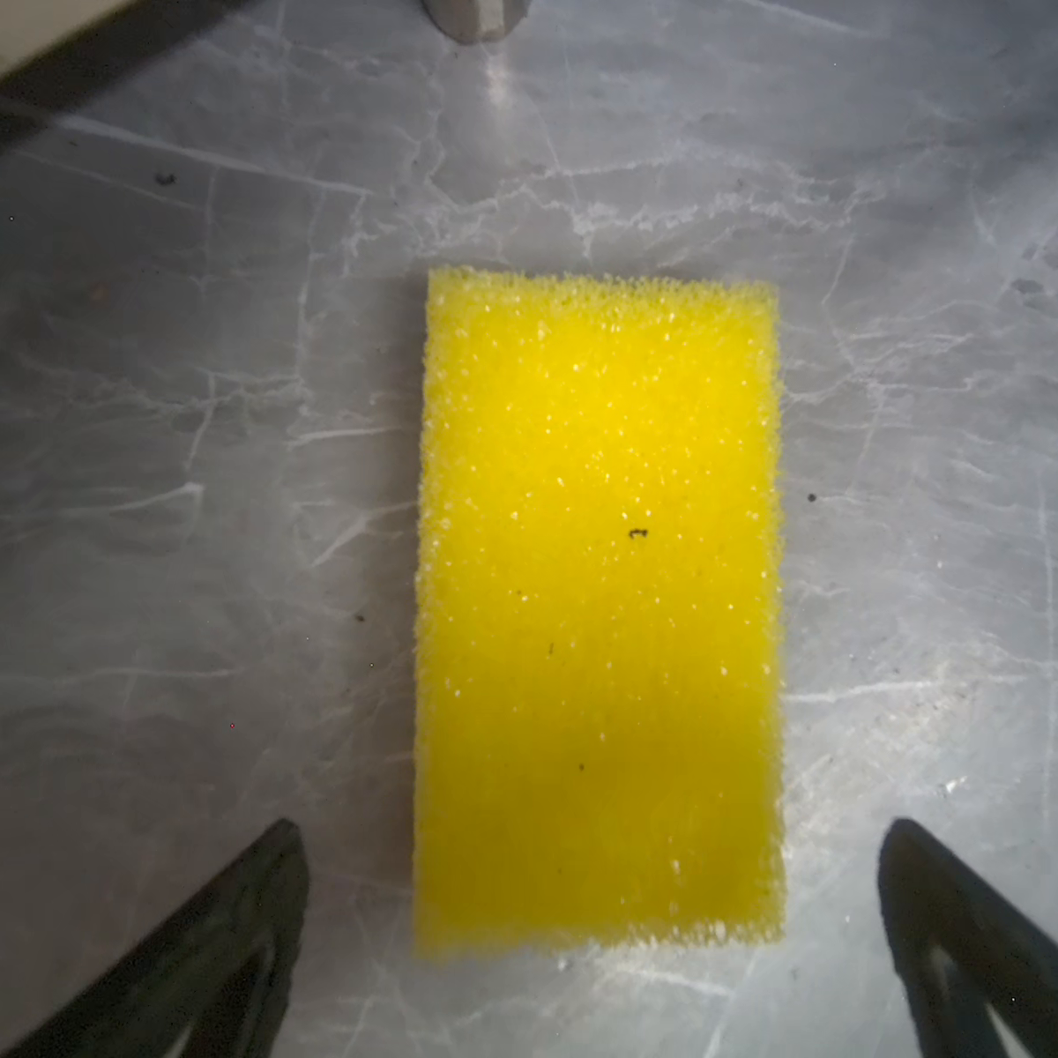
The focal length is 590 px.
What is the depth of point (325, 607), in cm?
12.5
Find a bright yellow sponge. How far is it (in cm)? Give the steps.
Position in the image: (602, 526)
Opposite edges: (418, 611), (778, 611)
Size in pixels = 778 - 418 = 360 px
Physical size ≈ 6.7 cm
Distance = focal length * physical size / size in pixels = 590 * 6.7 / 360 = 11.0 cm
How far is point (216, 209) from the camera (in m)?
0.128
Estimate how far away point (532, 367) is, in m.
0.111
